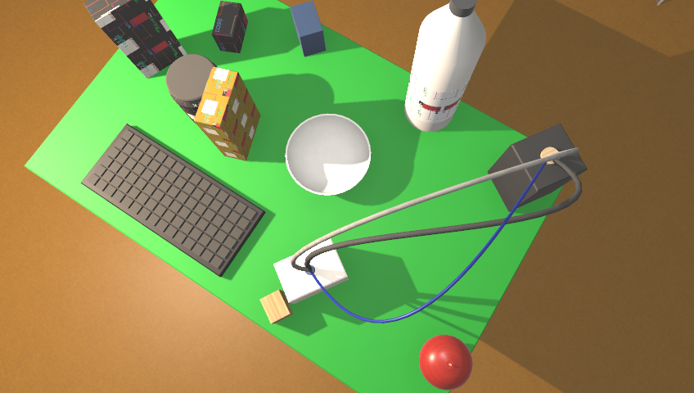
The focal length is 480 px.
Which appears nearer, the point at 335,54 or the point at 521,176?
the point at 521,176

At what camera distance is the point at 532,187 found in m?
0.688

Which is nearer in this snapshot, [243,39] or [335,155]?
[335,155]

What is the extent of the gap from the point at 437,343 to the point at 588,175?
131.2 cm

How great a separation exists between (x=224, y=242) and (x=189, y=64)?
293mm

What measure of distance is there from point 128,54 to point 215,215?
30.9 centimetres

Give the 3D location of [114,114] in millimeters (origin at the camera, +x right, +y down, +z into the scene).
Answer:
(-424, -150, 880)

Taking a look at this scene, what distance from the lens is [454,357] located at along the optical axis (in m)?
0.694

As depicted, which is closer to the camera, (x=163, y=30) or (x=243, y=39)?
(x=163, y=30)

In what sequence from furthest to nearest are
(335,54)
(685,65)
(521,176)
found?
(685,65) > (335,54) > (521,176)

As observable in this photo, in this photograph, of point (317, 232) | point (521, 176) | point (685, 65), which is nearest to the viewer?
point (521, 176)

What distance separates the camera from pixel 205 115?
27.50 inches

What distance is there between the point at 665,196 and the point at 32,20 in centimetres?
254.6

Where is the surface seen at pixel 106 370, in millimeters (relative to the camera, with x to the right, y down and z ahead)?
(-819, 593, 1648)

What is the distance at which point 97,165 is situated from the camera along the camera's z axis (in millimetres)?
843

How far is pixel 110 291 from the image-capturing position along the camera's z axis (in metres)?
1.712

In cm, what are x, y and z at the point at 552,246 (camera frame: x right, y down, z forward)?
(72.2, 17.7, 169.6)

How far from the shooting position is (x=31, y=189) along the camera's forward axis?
1811mm

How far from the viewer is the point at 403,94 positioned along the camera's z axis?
0.870m

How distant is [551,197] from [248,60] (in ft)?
1.941

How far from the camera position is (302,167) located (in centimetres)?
83.3

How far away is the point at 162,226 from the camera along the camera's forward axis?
2.659 feet

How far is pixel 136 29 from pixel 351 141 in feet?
1.289
